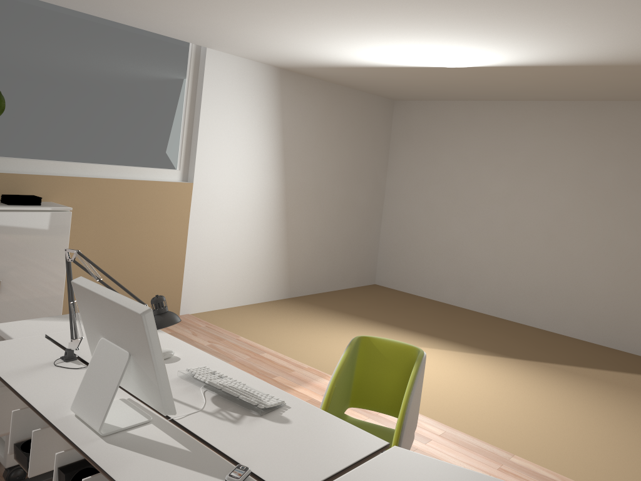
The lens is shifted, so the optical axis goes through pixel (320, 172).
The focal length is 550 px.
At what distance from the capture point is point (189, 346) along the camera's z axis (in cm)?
260

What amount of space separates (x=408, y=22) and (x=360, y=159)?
3711mm

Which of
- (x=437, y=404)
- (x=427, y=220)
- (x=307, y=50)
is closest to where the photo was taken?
(x=437, y=404)

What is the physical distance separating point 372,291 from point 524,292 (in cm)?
194

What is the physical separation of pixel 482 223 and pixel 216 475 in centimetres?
579

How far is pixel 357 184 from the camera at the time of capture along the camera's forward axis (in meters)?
7.36

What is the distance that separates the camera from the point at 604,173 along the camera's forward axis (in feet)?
19.7

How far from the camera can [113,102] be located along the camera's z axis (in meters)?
4.81

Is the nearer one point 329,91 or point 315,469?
point 315,469

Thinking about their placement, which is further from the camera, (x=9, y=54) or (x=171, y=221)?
(x=171, y=221)

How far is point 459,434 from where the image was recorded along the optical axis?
3.49 meters

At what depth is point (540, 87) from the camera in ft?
18.4

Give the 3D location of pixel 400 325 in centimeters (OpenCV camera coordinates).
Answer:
(85, 163, 585)

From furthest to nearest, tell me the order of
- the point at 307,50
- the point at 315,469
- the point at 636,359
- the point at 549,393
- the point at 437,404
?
the point at 636,359, the point at 307,50, the point at 549,393, the point at 437,404, the point at 315,469

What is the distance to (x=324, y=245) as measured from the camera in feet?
22.8

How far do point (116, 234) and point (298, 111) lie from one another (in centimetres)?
252

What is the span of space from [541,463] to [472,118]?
455cm

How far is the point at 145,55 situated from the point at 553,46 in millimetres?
3421

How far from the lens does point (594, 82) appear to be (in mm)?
5110

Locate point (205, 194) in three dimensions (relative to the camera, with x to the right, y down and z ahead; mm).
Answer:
(-1151, 220, 5489)

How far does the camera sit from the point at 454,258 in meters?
7.09

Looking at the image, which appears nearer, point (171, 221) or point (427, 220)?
point (171, 221)

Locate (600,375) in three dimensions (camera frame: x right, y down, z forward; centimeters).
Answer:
(250, 181, 492)
